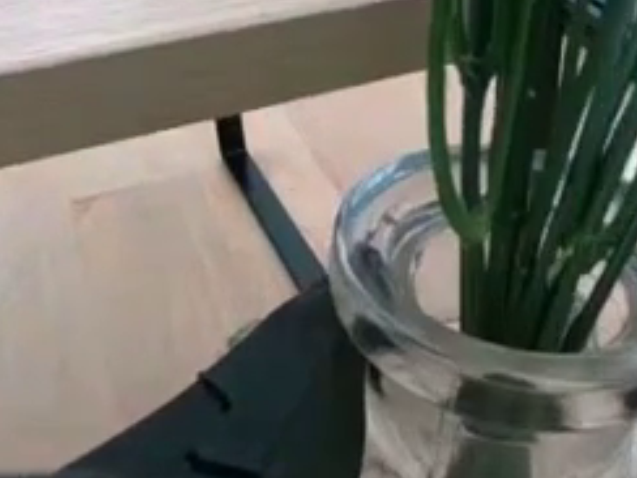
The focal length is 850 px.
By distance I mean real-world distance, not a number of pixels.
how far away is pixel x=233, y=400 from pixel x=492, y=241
3.6 cm
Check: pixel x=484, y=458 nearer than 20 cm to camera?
yes
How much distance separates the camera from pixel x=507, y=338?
10.0 cm
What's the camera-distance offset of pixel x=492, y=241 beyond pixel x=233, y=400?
2.1 cm
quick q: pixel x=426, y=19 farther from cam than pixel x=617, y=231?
yes
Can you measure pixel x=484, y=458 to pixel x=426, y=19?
5.7 cm
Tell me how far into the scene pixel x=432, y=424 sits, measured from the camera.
9.8 cm
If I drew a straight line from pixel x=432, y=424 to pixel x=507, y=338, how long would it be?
1.3 cm
